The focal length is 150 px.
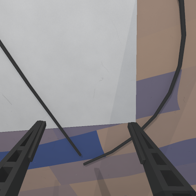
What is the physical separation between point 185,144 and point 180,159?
2.9 cm

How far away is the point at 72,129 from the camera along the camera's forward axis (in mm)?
205

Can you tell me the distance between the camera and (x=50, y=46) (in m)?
0.155

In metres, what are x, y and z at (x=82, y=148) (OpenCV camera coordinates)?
(-0.023, 0.075, 0.221)

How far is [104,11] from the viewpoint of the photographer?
0.141m

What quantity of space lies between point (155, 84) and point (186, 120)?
0.067 meters

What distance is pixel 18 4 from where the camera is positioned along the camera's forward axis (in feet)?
0.448

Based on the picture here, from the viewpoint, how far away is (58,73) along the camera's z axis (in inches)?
6.60

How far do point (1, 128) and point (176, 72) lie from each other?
0.771 feet

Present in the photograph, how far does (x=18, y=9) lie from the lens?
138mm

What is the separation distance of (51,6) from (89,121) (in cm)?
13.6

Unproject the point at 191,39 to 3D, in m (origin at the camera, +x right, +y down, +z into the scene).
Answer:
(0.090, -0.057, 0.155)

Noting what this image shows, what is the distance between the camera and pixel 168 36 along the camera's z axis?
0.503 ft

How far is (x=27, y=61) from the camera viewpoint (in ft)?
0.528

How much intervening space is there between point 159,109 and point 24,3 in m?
0.183

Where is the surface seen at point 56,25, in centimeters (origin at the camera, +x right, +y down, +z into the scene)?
(-4.1, -7.2, 14.5)

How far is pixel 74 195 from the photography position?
0.275 metres
